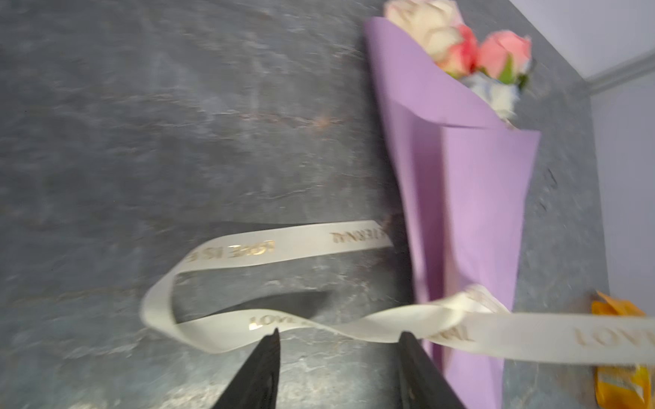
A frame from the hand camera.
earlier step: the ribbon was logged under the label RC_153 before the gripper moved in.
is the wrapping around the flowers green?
no, it's purple

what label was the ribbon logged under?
it was logged under RC_153.

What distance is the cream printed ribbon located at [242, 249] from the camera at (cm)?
~19.3 cm.

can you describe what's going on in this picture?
a long cream ribbon with gold lettering is twisted across a dark, scuffed surface between the tips of a black gripper. next to it is a bouquet of pink, red and pale flowers in purple wrapping, and something yellow-orange pokes in at the right edge.

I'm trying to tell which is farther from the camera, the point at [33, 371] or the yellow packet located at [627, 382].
The yellow packet located at [627, 382].

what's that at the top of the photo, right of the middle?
it's a small bunch of flowers in pink, red and cream tones.

